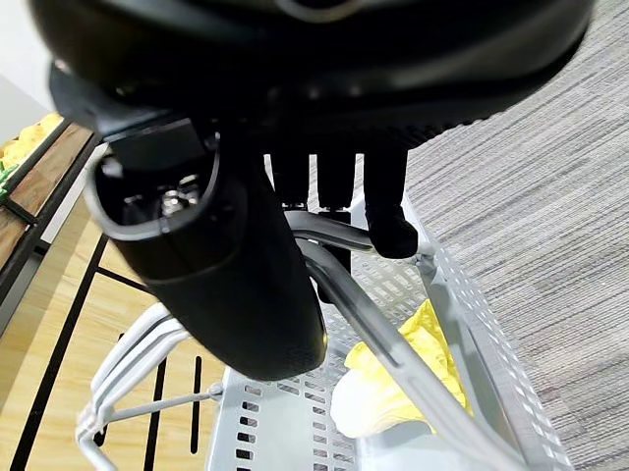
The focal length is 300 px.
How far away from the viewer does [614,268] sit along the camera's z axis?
501mm

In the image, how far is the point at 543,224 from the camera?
0.606m

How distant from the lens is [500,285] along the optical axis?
1.940ft

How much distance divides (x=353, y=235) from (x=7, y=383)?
21.80 inches

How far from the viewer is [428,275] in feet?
0.599

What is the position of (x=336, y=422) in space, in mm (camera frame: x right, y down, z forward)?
(24, 188, 311)

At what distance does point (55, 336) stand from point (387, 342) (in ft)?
2.010

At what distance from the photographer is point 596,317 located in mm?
482

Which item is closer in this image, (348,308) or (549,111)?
(348,308)

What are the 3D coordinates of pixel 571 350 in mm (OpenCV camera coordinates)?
(419, 174, 479)

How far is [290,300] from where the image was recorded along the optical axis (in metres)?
0.079

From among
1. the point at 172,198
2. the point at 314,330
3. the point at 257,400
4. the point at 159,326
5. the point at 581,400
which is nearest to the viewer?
the point at 172,198

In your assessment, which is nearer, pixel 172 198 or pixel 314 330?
pixel 172 198

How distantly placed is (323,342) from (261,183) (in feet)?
0.200

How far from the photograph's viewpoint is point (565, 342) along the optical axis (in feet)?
1.602

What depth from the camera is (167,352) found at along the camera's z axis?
0.455 ft

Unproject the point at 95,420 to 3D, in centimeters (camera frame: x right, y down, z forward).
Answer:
(-12.9, 10.5, 17.4)

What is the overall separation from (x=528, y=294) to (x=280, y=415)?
513 mm

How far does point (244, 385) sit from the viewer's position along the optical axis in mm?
283

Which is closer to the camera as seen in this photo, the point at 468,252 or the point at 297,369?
the point at 297,369

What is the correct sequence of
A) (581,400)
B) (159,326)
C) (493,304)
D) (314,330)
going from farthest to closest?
1. (493,304)
2. (581,400)
3. (159,326)
4. (314,330)

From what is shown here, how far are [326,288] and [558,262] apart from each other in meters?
0.639

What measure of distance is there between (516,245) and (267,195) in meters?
0.694
